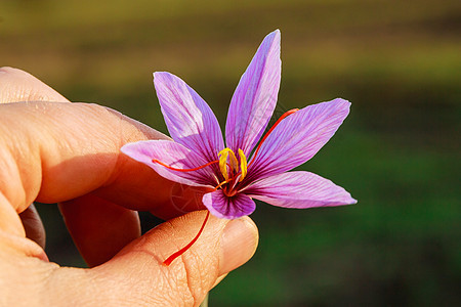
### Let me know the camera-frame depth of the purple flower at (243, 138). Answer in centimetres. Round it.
Along the camera's viewing axis, the purple flower at (243, 138) is 21 cm out.

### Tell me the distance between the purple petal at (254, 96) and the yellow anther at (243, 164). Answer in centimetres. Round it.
A string stretched from the purple petal at (254, 96) to the yellow anther at (243, 164) would measure 2 cm.

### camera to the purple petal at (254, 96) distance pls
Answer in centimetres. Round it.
The purple petal at (254, 96) appears at a camera distance of 20 cm.

